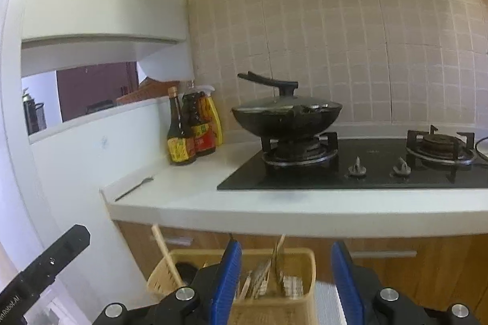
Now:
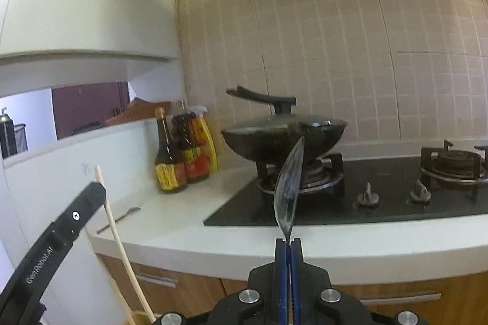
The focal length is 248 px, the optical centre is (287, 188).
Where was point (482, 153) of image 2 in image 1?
[463, 138]
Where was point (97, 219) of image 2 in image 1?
[115, 189]
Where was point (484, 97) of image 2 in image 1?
[473, 88]
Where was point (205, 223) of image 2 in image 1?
[217, 188]
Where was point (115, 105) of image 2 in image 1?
[123, 84]
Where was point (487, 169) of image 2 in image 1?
[467, 153]
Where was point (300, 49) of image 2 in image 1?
[302, 36]
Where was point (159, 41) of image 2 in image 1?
[169, 24]
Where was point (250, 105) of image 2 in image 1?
[255, 87]
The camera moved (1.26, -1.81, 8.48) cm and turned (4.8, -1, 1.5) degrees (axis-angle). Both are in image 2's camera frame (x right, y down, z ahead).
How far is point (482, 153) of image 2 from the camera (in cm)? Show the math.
Same point in image 1: (463, 138)
Lens distortion: too large to triangulate
Depth ≈ 49.8 cm
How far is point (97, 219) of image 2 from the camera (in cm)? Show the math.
Same point in image 1: (115, 189)
Lens distortion: too large to triangulate
Depth ≈ 50.9 cm
